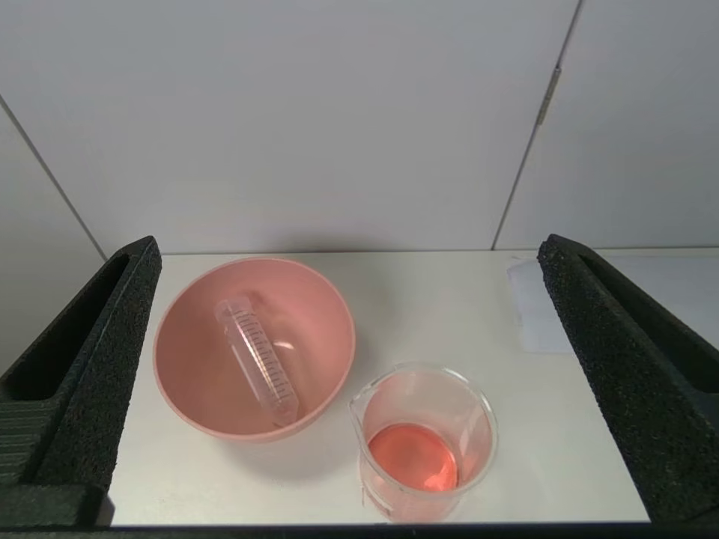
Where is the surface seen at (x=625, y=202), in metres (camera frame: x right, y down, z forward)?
(0.235, -0.060, 0.450)

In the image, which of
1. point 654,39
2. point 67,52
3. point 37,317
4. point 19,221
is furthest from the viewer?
point 37,317

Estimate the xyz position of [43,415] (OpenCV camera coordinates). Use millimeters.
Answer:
(-46, 21, 66)

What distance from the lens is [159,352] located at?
34.5 cm

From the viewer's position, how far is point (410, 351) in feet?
1.42

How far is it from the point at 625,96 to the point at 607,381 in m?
0.33

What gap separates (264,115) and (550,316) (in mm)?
301

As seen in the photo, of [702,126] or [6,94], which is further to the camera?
[702,126]

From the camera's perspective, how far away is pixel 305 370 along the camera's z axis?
40.4cm

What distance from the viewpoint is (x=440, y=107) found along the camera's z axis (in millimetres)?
360

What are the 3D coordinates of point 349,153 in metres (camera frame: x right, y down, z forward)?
(-0.009, -0.094, 0.392)

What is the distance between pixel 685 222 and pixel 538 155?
0.588 ft

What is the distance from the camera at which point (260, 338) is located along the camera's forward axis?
0.39 meters

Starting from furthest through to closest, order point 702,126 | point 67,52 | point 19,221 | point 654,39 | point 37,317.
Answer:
1. point 37,317
2. point 19,221
3. point 702,126
4. point 654,39
5. point 67,52

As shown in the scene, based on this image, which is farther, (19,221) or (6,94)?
(19,221)

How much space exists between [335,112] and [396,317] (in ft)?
0.64

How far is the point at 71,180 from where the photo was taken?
0.40 metres

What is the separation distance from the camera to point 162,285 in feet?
1.54

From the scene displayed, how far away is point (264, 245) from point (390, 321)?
149 mm

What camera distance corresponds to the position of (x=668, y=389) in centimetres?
8.1

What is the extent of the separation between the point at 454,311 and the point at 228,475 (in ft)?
0.80

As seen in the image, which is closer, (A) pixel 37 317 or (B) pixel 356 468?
(B) pixel 356 468

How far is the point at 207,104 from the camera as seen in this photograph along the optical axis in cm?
34.7
